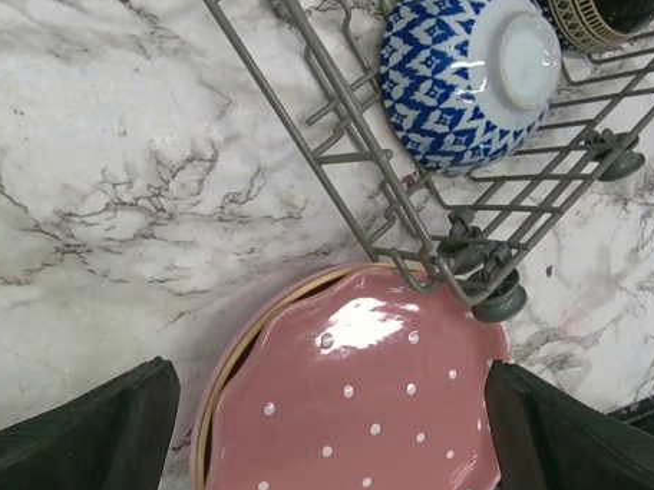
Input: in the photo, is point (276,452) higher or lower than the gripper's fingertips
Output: lower
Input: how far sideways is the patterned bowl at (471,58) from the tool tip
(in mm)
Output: right: 66 mm
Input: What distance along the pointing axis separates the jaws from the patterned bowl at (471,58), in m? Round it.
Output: 0.20 m
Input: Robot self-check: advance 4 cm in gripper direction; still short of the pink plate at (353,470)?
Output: yes
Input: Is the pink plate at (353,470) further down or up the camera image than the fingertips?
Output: down
